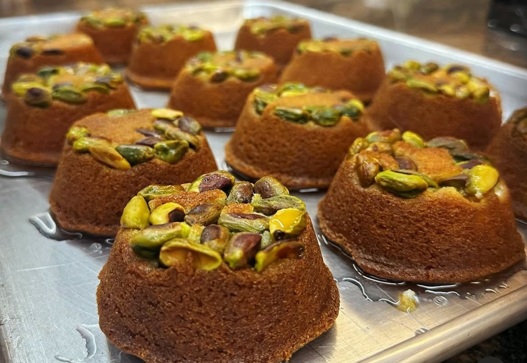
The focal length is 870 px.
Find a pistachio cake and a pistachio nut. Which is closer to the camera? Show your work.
Pistachio cake: pixel (421, 209), depth ~ 30.3 cm
Pistachio nut: pixel (191, 248), depth ~ 25.0 cm
Depths: 25.0 < 30.3
Closer: pistachio nut
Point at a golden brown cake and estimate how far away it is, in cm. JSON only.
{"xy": [124, 164], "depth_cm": 32.5}
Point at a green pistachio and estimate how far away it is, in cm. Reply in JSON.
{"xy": [157, 238], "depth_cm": 25.5}
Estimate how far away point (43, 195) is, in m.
0.36
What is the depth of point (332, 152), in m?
0.37
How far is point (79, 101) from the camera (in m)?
0.39
